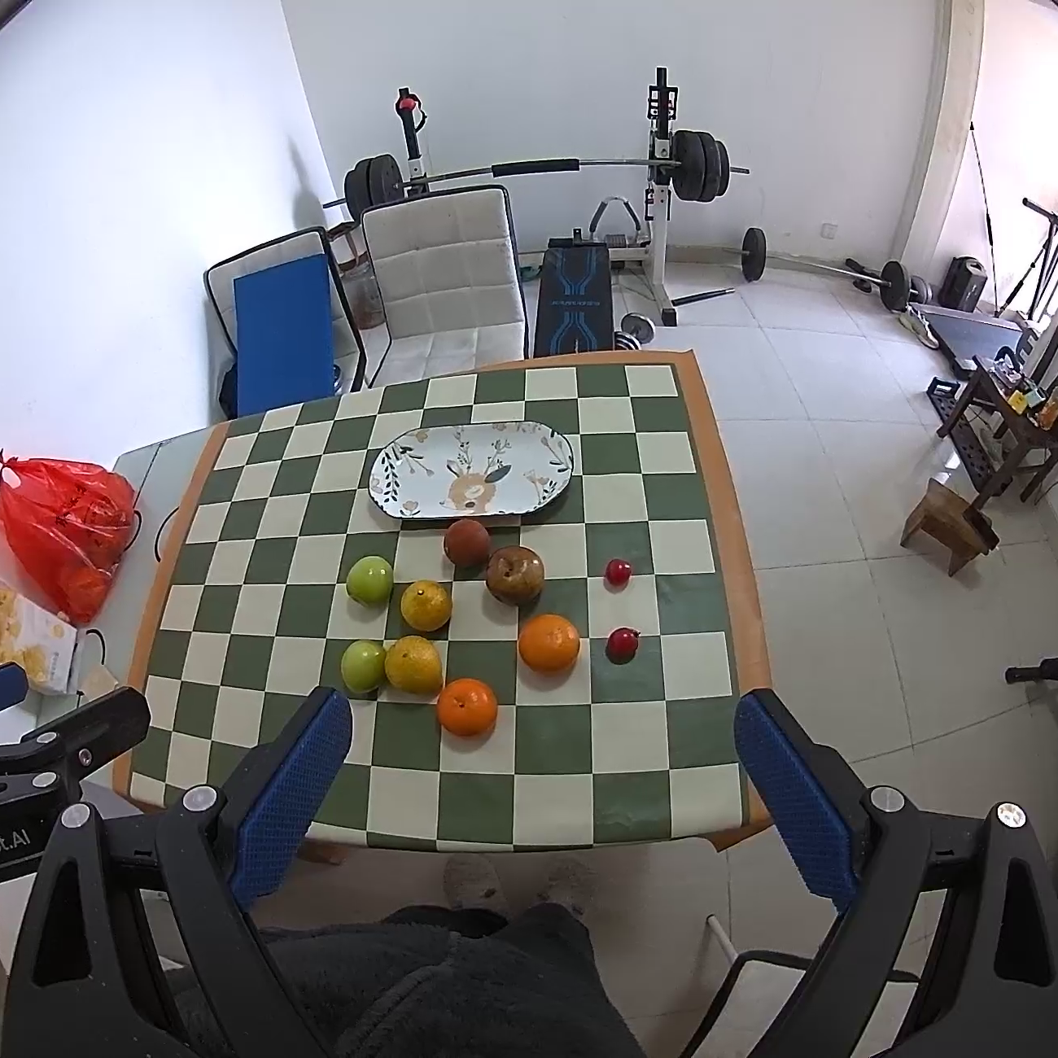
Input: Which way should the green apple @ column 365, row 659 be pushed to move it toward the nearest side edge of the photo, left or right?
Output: Left
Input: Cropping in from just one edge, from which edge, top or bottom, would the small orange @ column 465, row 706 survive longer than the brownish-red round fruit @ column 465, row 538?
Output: Top
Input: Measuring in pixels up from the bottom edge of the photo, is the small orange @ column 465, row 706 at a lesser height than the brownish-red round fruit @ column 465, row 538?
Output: Yes
